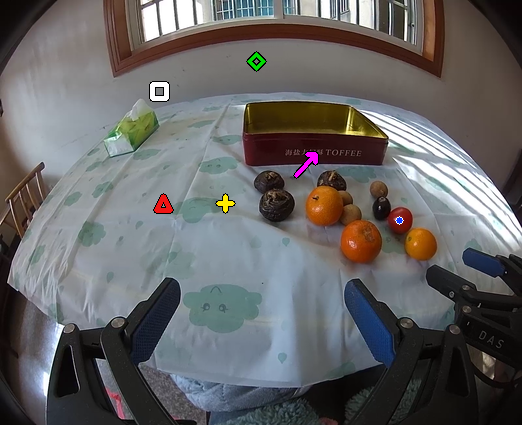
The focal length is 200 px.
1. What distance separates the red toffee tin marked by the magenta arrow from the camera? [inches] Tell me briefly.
Close to 10.9 inches.
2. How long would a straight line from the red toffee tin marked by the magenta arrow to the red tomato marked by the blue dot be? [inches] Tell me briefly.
Just about 6.1 inches.
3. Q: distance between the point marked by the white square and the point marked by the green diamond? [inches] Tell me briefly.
Roughly 17.4 inches.
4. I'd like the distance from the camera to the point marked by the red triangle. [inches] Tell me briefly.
The point marked by the red triangle sits about 9.7 inches away.
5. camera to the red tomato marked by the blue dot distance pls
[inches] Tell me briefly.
I'd estimate 7.2 inches.
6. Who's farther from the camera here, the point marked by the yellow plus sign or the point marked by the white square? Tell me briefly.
The more distant is the point marked by the white square.
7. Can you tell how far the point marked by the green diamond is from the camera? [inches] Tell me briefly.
It's roughly 23.5 inches from the lens.
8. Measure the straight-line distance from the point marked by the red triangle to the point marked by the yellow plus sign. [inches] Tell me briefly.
3.5 inches or so.
